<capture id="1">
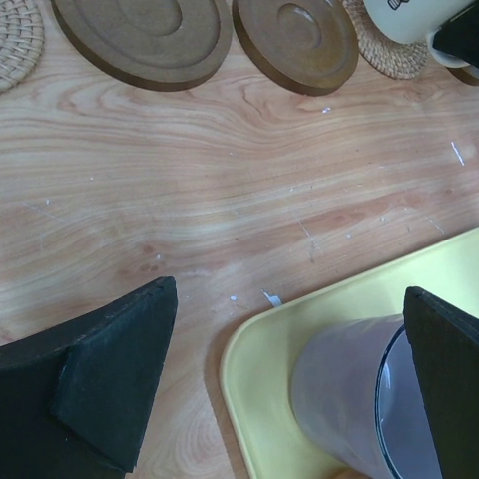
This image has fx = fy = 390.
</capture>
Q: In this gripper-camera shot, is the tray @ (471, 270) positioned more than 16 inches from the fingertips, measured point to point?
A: no
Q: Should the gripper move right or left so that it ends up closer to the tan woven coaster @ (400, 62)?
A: right
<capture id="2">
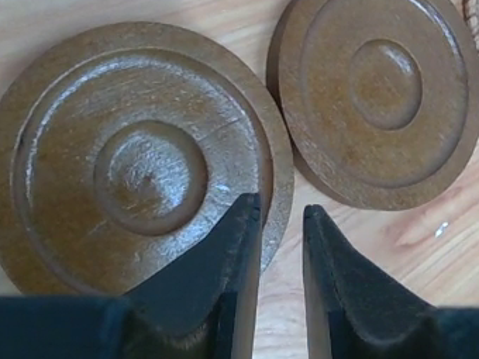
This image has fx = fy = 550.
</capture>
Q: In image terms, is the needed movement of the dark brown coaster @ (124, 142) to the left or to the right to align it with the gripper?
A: right
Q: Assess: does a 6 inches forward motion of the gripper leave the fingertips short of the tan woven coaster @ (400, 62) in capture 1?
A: yes
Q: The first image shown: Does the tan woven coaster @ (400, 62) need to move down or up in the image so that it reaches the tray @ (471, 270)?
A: down
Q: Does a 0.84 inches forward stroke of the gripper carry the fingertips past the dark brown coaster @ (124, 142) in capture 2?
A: no
